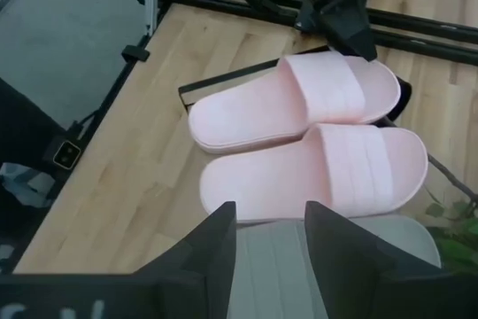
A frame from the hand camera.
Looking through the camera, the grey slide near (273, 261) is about 252 millimetres away.
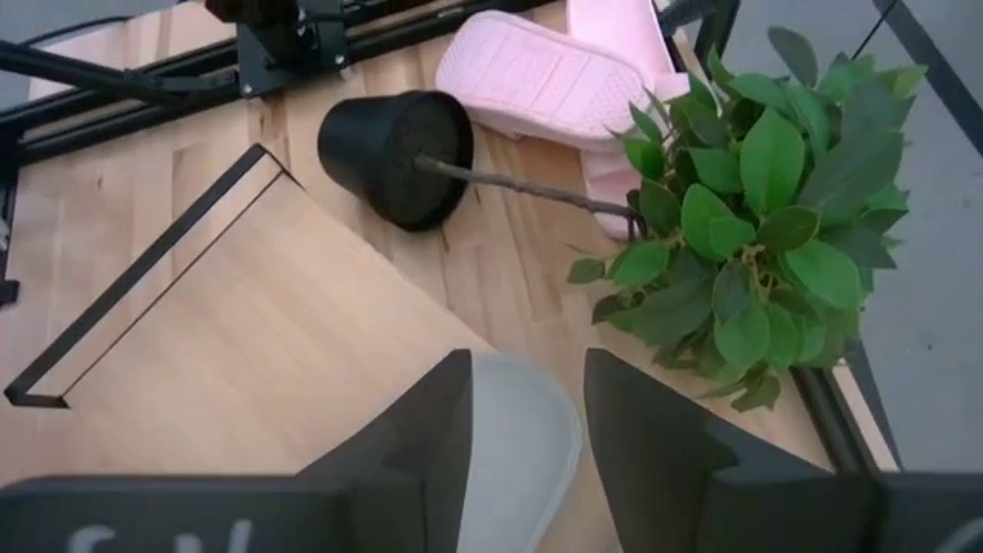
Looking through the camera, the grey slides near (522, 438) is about 231 millimetres away.
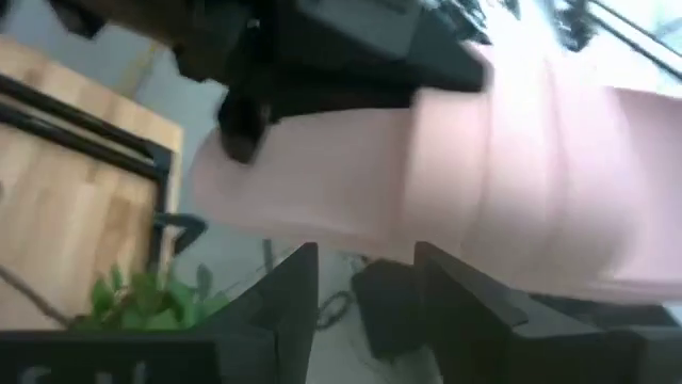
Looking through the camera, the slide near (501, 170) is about 111 millimetres away.
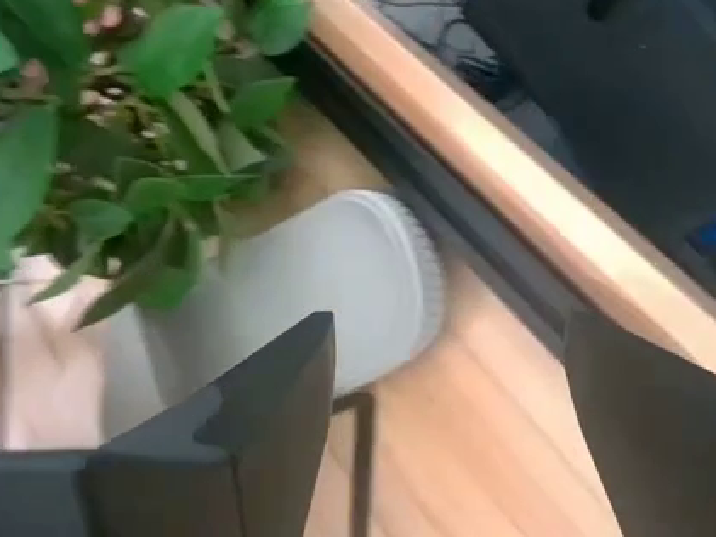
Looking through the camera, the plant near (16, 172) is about 179 millimetres away.
